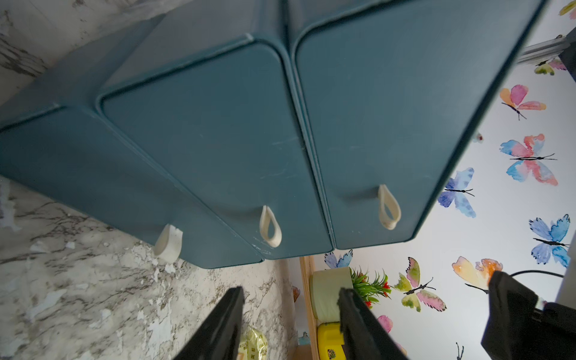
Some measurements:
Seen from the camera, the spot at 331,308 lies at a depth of 42.1 cm.
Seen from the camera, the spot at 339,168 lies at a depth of 10.1 cm.
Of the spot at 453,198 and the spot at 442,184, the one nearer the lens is the spot at 442,184.
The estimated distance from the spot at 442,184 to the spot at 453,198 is 60.8 cm.
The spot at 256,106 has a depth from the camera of 7.3 cm.
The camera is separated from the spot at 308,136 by 8.4 cm.
